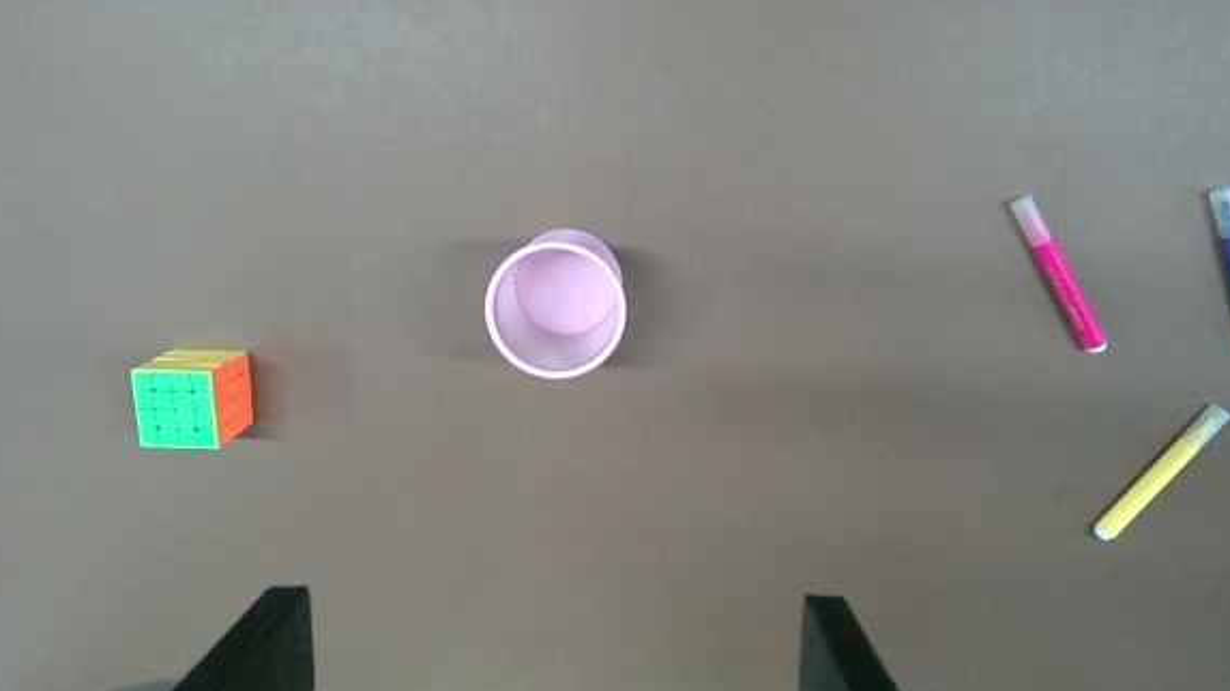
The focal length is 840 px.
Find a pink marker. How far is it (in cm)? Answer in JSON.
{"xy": [1048, 256], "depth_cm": 59.9}
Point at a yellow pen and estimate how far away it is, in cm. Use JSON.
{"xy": [1188, 445], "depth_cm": 62.8}
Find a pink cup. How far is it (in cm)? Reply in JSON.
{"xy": [552, 301], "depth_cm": 62.0}
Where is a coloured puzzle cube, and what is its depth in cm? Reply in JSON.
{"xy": [189, 391], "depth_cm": 59.5}
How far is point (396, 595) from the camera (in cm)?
69.2
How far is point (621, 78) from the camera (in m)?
0.590
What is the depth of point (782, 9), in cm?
57.5
